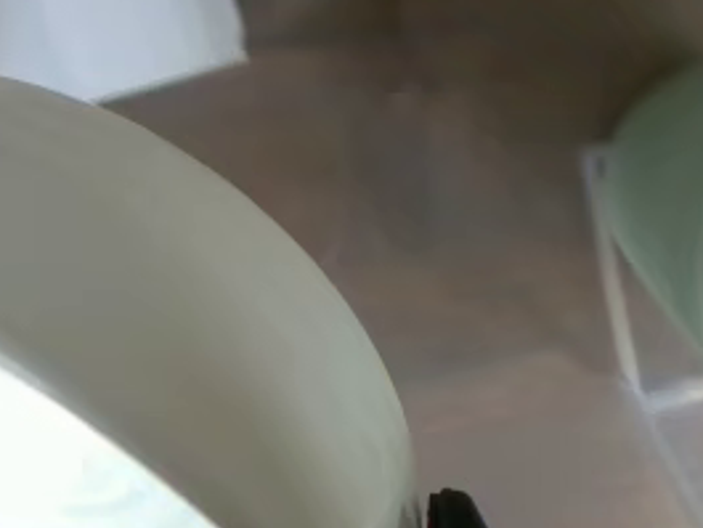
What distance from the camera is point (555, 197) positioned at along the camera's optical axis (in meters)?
0.22

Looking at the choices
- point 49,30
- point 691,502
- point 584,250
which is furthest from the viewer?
point 691,502

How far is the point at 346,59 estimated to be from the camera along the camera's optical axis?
213 mm

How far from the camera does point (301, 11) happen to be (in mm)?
209

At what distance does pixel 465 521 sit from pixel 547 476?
16.8 cm

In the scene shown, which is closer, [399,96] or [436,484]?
[399,96]

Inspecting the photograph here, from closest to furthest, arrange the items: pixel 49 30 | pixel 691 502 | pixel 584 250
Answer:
pixel 49 30 < pixel 584 250 < pixel 691 502

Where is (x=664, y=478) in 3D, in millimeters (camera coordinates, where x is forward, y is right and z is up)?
(244, 91, -62)

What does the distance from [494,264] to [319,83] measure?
6.5 centimetres

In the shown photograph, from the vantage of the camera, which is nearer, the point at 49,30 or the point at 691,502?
the point at 49,30

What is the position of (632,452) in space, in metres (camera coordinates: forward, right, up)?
(0.242, 0.080, -0.054)

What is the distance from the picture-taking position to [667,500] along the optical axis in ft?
0.81

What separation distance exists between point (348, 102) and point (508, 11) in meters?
0.05

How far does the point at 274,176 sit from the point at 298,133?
12 millimetres

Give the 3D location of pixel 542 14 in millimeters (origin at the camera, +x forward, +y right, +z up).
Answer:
(211, 48, 63)

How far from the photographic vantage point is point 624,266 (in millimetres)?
228

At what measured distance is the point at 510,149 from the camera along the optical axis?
0.22 m

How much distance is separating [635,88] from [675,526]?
12.9 cm

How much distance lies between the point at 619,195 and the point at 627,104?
0.03 m

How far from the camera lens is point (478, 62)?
0.21 m

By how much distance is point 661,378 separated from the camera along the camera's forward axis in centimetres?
23.6

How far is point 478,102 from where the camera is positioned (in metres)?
0.22
